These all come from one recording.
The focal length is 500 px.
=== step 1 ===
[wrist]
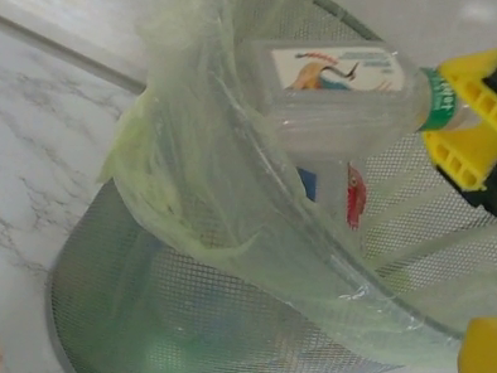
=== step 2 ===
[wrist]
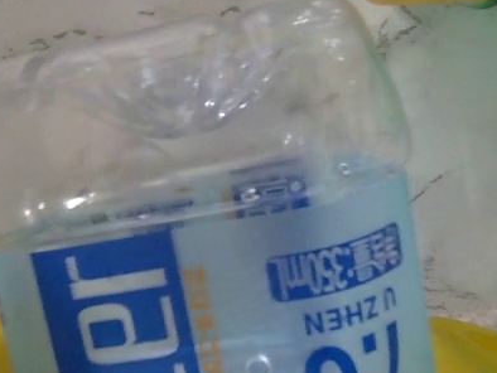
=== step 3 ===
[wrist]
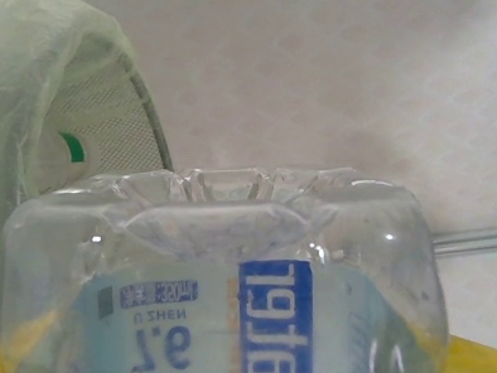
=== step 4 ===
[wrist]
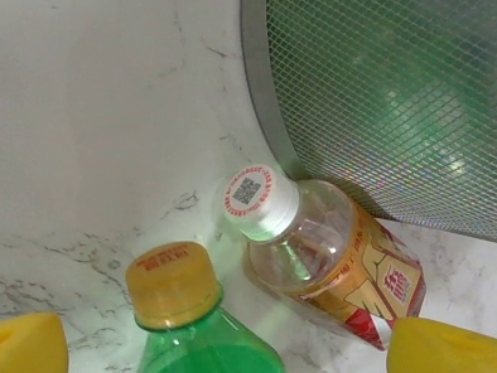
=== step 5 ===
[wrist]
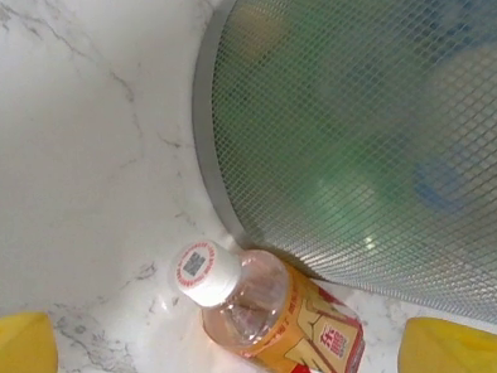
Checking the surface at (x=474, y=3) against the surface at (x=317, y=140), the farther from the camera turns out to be the surface at (x=317, y=140).
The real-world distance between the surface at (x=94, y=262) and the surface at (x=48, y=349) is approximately 15 centimeters.
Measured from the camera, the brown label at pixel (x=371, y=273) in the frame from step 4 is 23 centimeters away.
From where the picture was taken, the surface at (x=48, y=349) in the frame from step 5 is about 9 centimeters away.
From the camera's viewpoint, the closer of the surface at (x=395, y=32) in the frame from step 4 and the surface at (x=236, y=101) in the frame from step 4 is the surface at (x=395, y=32) in the frame from step 4.
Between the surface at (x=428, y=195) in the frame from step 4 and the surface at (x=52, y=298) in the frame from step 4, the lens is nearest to the surface at (x=52, y=298) in the frame from step 4.
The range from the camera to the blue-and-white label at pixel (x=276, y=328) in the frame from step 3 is 6 centimeters.
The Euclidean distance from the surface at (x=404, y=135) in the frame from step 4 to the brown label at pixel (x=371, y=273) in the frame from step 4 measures 7 centimeters.
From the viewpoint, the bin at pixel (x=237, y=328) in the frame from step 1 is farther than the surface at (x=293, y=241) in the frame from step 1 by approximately 6 centimeters.
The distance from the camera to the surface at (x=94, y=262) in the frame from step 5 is 24 centimeters.
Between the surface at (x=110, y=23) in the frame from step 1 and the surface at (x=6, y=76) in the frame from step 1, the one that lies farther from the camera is the surface at (x=110, y=23) in the frame from step 1.
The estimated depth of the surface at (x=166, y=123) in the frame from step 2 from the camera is 10 centimeters.
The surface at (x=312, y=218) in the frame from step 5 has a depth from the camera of 24 centimeters.
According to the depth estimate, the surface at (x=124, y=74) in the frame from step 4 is 20 centimeters from the camera.
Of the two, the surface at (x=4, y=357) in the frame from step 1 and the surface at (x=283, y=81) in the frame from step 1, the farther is the surface at (x=4, y=357) in the frame from step 1.
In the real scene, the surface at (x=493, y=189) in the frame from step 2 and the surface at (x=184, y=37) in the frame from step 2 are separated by 7 centimeters, point to point.
